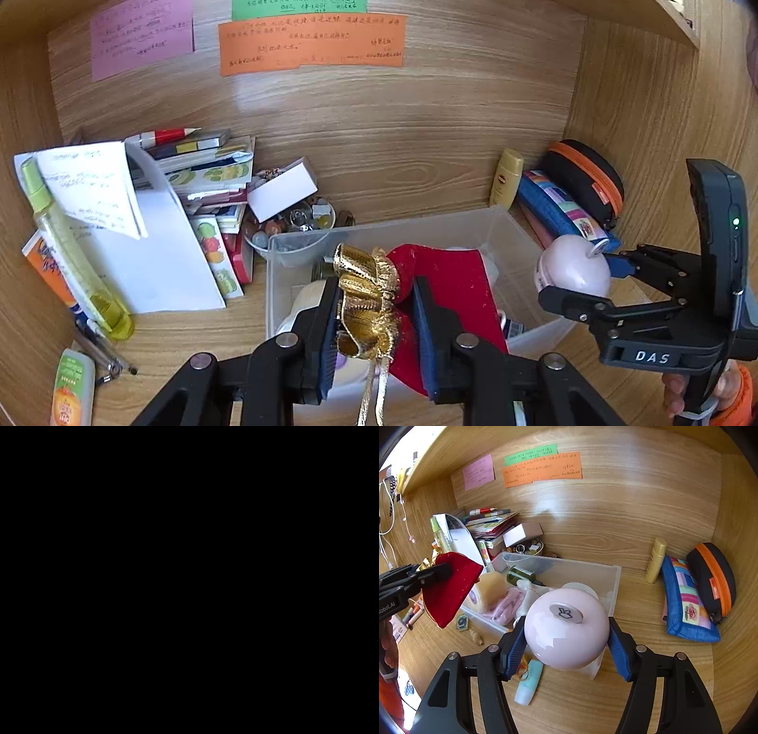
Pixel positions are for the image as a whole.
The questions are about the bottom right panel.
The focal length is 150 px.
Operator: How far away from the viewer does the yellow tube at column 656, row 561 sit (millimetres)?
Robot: 255
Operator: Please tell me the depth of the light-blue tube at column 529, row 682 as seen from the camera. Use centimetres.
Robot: 16.1
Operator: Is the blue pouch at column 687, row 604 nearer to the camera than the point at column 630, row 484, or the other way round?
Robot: blue pouch at column 687, row 604
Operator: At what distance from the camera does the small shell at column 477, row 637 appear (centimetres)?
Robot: 21.7
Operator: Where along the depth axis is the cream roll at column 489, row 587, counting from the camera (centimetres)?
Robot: 21.2
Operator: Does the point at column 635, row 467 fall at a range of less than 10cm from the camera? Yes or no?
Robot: No
